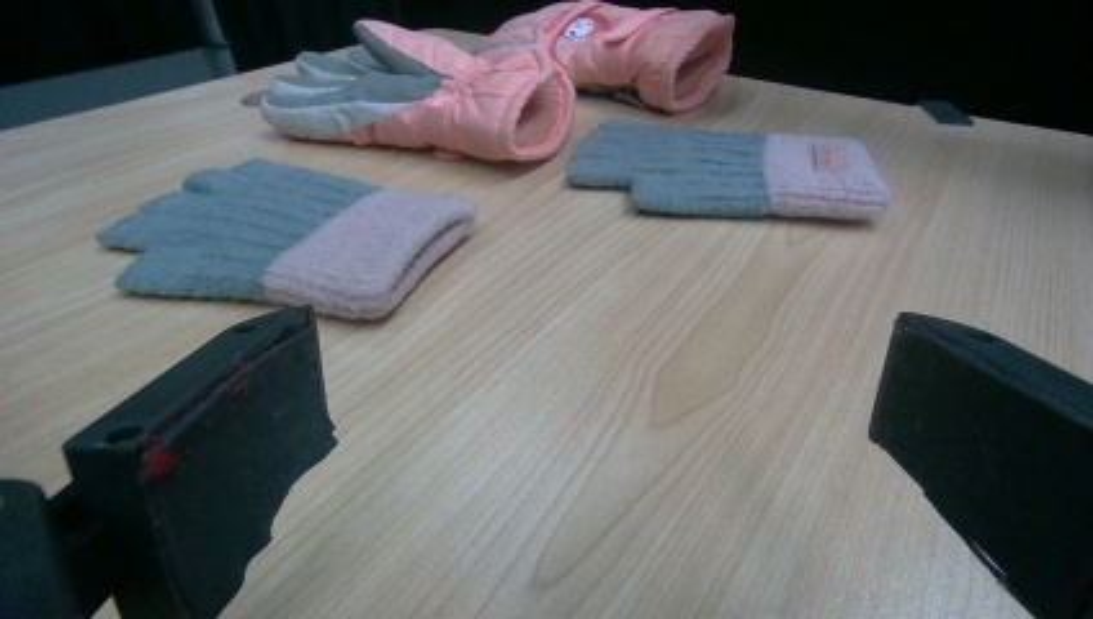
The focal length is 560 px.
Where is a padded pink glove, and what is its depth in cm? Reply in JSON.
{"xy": [653, 50], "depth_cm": 35.9}
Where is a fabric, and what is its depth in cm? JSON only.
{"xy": [274, 233], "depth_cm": 23.9}
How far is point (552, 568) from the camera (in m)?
0.132
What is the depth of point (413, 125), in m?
0.314
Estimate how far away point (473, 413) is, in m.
0.171
